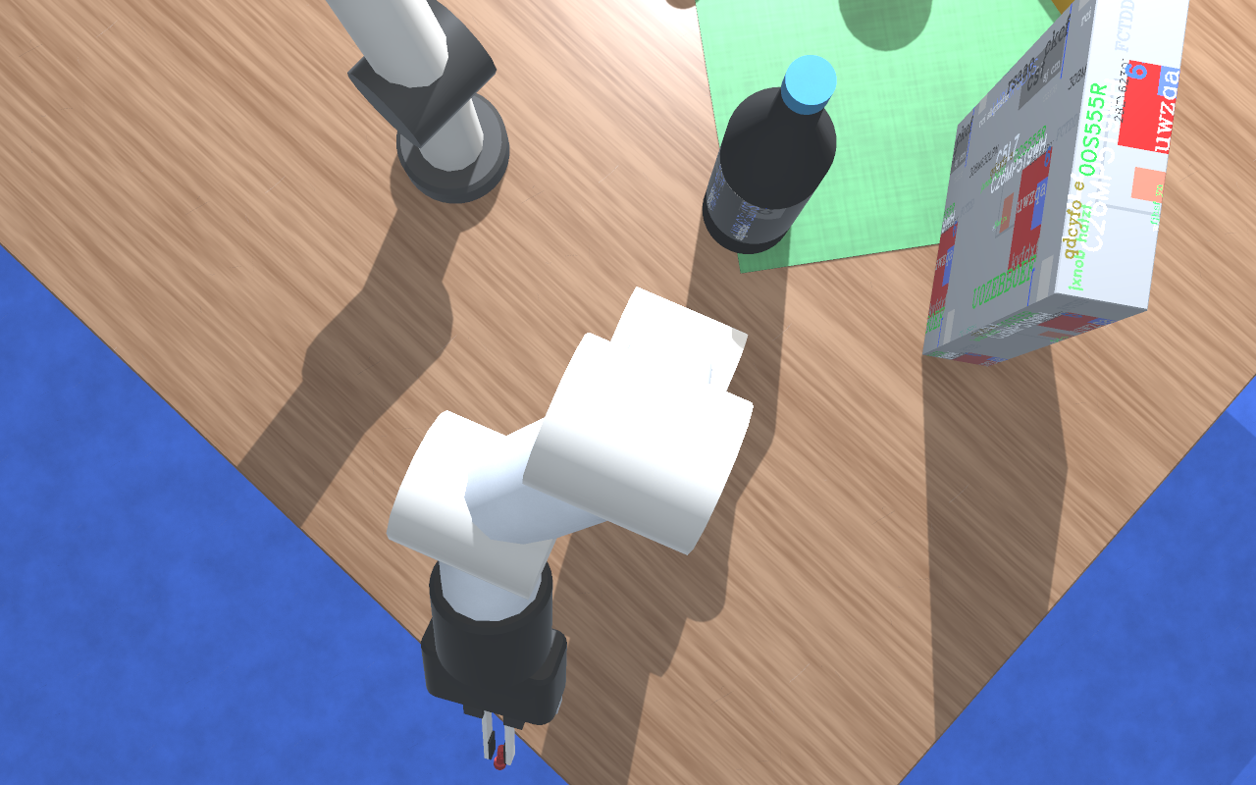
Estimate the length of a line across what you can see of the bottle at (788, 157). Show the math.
Real size ~ 7.4 cm
Edge pixels: (723, 136), (828, 171)
Size in the image = sqrt((828 - 723)**2 + (171 - 136)**2) = 111 px
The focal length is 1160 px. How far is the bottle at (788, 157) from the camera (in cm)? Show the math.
Distance from the camera = focal length * real size / size in the image = 1160 * 7.4 / 111 = 77.3 cm
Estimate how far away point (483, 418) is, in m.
0.95
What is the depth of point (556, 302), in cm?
96.2
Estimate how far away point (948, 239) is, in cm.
94.3
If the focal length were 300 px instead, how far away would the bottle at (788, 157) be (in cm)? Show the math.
Distance from the camera = focal length * real size / size in the image = 300 * 7.4 / 111 = 20.0 cm
